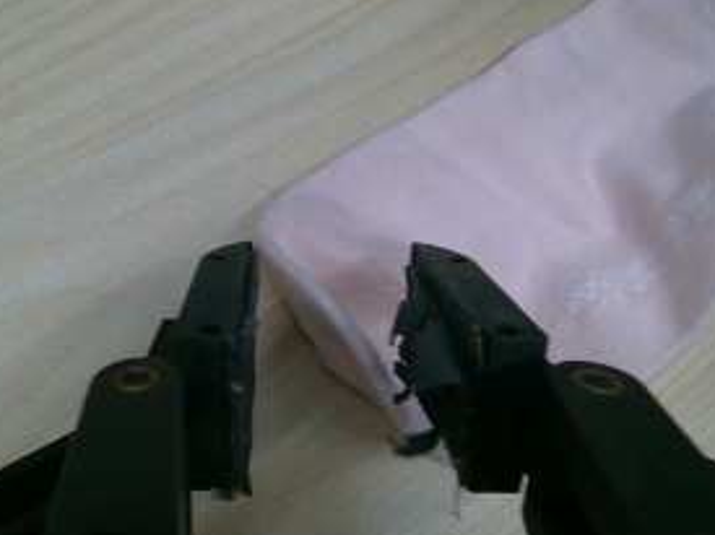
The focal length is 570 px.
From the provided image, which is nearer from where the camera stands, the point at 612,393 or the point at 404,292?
the point at 612,393

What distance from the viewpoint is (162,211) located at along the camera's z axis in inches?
4.95

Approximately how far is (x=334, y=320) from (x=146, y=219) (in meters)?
0.053

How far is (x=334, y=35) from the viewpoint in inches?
5.81

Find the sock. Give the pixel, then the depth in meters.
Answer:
(568, 170), 0.150 meters

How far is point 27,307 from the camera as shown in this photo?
0.114m

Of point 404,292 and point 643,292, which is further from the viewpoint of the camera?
point 643,292

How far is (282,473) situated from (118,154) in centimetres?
8.1

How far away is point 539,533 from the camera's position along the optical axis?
0.072 metres

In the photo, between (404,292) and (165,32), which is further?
(165,32)

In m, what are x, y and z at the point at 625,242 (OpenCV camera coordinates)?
(0.065, -0.006, 0.149)

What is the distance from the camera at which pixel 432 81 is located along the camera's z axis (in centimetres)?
15.1

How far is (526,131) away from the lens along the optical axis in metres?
0.150

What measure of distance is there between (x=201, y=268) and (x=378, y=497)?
6.6 centimetres

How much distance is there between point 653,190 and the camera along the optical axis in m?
0.152

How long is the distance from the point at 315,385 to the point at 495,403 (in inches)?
2.16

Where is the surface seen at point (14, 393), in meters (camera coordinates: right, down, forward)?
(-0.071, 0.026, 0.109)

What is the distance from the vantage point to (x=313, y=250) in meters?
0.112
